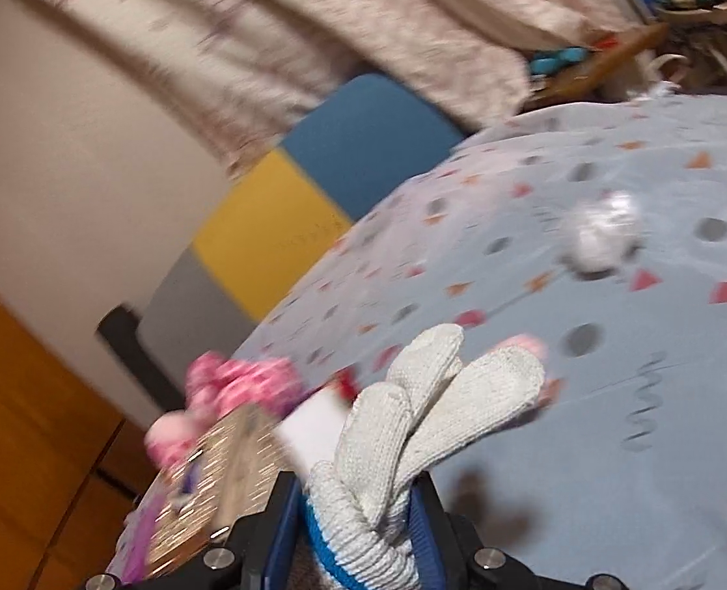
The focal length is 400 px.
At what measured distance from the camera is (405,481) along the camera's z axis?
0.333 ft

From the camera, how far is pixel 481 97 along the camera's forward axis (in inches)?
37.83

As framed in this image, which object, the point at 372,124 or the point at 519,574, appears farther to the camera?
the point at 372,124

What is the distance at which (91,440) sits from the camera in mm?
1235

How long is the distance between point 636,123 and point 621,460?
475 millimetres

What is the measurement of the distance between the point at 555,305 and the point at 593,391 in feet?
0.351

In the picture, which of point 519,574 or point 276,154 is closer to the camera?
point 519,574

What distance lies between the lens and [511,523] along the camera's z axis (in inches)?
7.22

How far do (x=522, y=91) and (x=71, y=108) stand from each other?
1.519m

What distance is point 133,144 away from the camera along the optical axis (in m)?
1.190

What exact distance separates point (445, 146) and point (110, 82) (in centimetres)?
119.6

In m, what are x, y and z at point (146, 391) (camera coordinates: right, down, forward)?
(-0.794, 0.322, 1.279)

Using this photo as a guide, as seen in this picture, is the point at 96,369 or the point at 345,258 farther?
the point at 96,369

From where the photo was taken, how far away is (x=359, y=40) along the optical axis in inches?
36.39

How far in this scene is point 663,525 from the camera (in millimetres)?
119

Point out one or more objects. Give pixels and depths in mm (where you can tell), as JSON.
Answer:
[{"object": "pale blue tablecloth", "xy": [653, 416], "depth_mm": 168}, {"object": "patterned curtain", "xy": [244, 32]}]

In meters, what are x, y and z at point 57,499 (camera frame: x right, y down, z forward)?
(-1.044, 0.628, 0.921)

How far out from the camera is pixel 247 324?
1.103 metres
